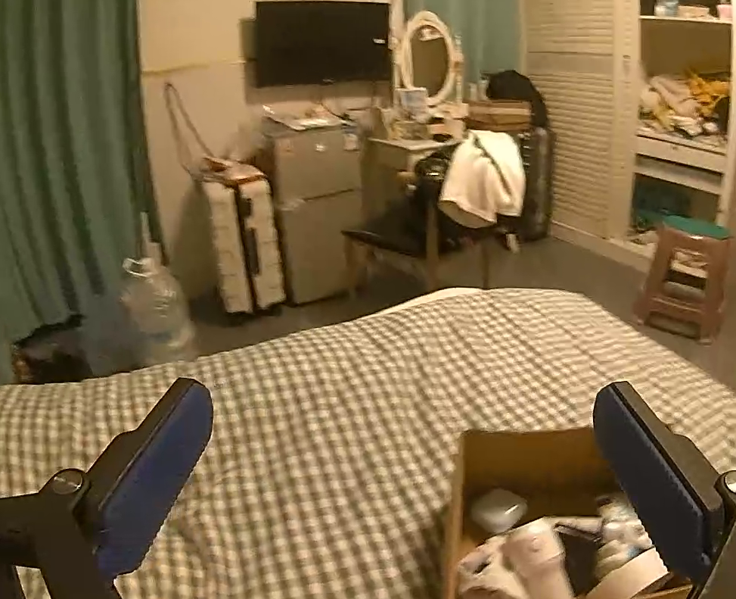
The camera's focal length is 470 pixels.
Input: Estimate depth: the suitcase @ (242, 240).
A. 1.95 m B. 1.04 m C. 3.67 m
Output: A
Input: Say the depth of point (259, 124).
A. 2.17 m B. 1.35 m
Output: A
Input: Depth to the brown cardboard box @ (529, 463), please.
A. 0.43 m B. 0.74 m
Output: A
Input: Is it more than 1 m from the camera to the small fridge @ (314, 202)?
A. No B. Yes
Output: B
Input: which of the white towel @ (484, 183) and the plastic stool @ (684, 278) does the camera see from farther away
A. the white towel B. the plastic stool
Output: B
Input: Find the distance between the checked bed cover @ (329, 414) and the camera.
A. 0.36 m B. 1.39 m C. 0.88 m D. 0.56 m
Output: D
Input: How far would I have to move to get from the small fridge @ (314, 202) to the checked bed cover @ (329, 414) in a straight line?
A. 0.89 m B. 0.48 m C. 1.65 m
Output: C
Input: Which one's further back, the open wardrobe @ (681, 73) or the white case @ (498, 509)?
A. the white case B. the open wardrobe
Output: B
